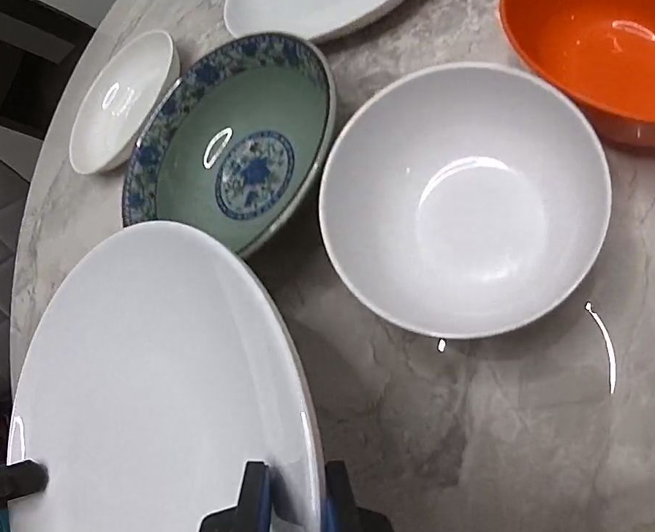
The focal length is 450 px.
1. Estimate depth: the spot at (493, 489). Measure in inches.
6.0 inches
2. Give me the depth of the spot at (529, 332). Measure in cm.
16.5 centimeters
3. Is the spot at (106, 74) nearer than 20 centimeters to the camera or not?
nope
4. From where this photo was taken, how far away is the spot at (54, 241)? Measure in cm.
39.6 centimeters
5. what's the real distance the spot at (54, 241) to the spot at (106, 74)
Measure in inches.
7.6 inches
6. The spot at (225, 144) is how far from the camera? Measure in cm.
27.9 centimeters
